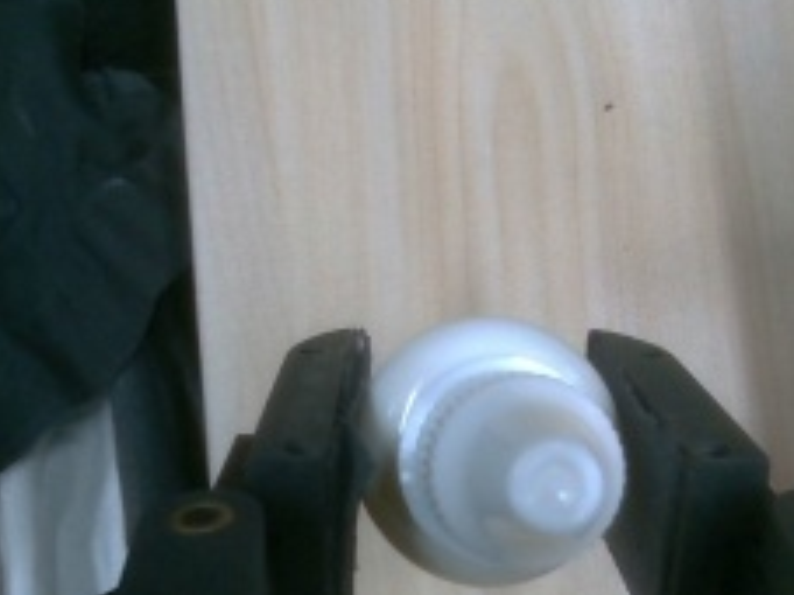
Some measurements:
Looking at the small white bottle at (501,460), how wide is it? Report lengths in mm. It measures about 27 mm.
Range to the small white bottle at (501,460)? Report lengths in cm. 7.4 cm.
